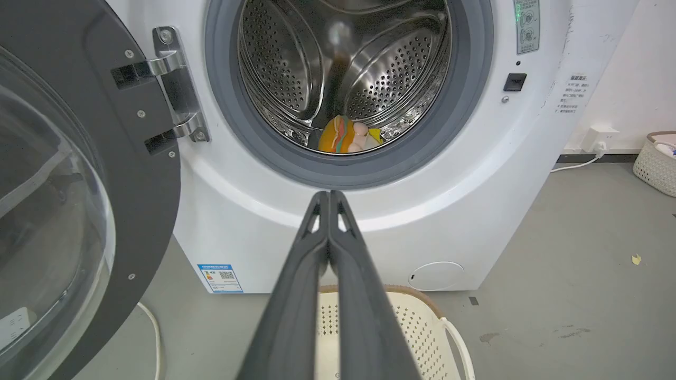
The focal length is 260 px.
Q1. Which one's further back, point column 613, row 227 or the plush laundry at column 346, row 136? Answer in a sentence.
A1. Between point column 613, row 227 and the plush laundry at column 346, row 136, the more distant from the lens is point column 613, row 227.

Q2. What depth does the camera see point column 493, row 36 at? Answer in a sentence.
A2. The range from the camera to point column 493, row 36 is 281 mm.

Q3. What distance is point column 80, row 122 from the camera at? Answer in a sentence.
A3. Point column 80, row 122 appears at a camera distance of 223 mm.

